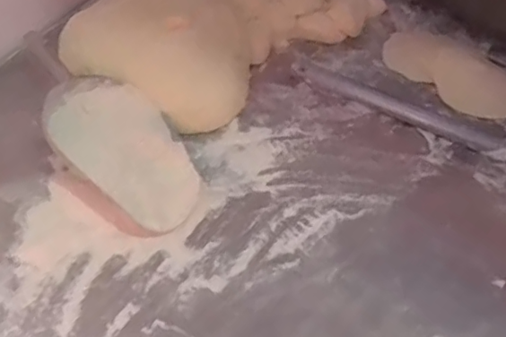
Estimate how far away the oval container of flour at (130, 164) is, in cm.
66.3
